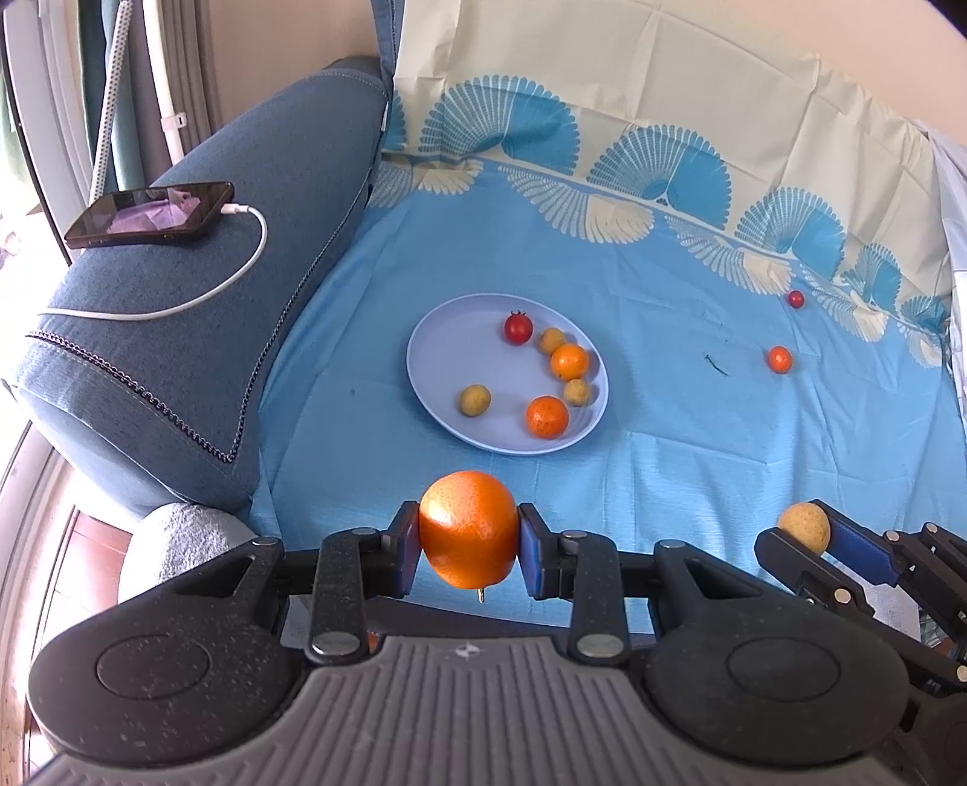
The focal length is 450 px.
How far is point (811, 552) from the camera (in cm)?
12.6
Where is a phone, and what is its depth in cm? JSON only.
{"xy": [159, 214], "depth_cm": 27.9}
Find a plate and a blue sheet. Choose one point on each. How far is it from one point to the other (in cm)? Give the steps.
Plate: at (458, 345), depth ≈ 45.6 cm
Blue sheet: at (696, 454), depth ≈ 42.4 cm
Difference across the image ≈ 27.1 cm
Depth difference = 45.6 − 42.4 = 3.2 cm
Straight-line distance = √(difference across the image² + depth difference²) = √(27.1² + 3.2²) = 27.3 cm
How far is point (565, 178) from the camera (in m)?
0.672
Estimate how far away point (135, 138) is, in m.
0.546
